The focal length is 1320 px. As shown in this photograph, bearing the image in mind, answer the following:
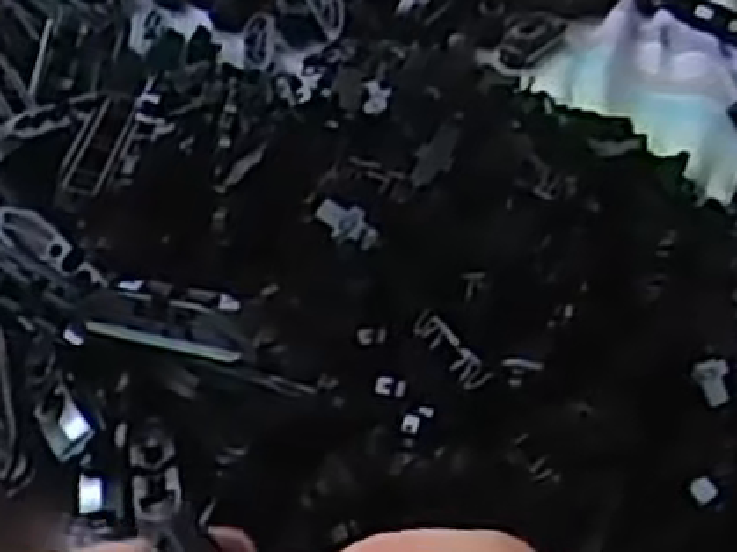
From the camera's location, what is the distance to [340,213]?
0.473m

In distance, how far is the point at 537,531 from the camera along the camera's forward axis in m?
0.435

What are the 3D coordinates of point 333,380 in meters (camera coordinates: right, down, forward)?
(-0.011, 0.033, 0.422)

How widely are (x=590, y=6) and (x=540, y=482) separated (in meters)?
0.537

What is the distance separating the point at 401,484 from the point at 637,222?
0.146 metres

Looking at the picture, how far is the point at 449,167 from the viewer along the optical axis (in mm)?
482

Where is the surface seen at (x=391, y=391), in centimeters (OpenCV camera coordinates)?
(0.7, 3.8, 43.7)

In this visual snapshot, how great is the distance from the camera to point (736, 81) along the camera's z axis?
861 mm

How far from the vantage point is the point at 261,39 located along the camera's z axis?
0.776 metres

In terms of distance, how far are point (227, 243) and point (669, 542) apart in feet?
0.599

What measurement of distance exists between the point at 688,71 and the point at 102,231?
50.1 centimetres

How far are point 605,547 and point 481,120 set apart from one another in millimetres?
159

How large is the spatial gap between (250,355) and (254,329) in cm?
1.0

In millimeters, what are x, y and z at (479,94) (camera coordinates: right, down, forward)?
(40, -67, 498)

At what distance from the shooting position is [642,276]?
0.492 metres

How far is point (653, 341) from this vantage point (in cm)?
48.8

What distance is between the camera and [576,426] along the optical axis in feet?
1.519

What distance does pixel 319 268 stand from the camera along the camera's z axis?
1.517 feet
